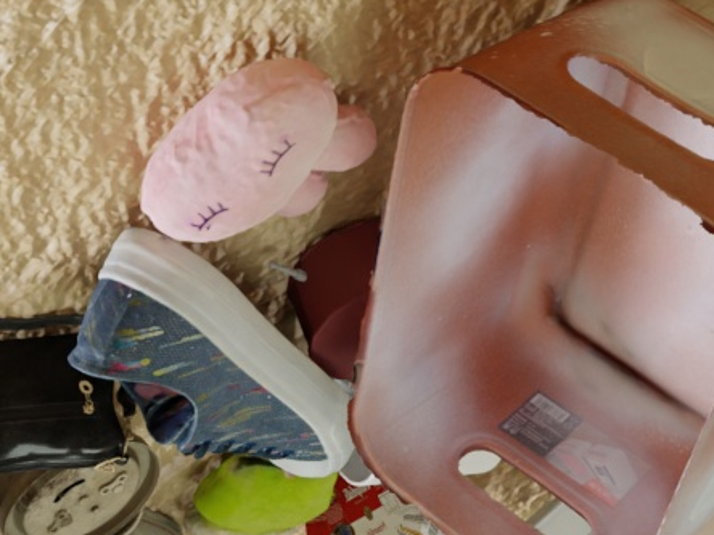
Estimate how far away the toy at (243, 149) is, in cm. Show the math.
Edge pixels: (163, 234), (331, 79)
Real size ≈ 10.4 cm
Apparent size = √((331 − 163)² + (234 − 79)²) = 229 px
Focal length ≈ 1480 px
Distance from the camera = focal length × real size / apparent size = 1480 × 10.4 / 229 = 67.2 cm
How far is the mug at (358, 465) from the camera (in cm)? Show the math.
Edge pixels: (332, 383), (498, 468)
Real size ≈ 11.8 cm
Apparent size = √((498 − 332)² + (468 − 383)²) = 186 px
Distance from the camera = focal length × real size / apparent size = 1480 × 11.8 / 186 = 93.9 cm
